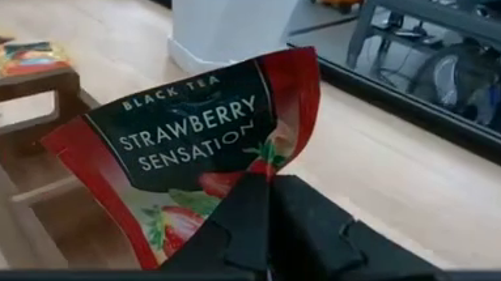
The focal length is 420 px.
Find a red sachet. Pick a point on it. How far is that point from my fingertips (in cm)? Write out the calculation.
Where the fingertips would meet: pixel (266, 181), depth ≈ 10.9 cm
Red sachet: pixel (161, 149), depth ≈ 11.8 cm
Ahead = object depth - fingertip depth = 11.8 - 10.9 = 0.9 cm
Right of the fingertips ≈ -2.8 cm
Down from the fingertips ≈ -0.7 cm
Distance = √(ahead² + right² + down²) = √(0.9² + (-2.8)² + (-0.7)²) = 3.0 cm
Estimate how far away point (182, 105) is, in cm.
11.5
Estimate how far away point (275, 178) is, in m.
0.098
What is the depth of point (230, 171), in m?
0.116
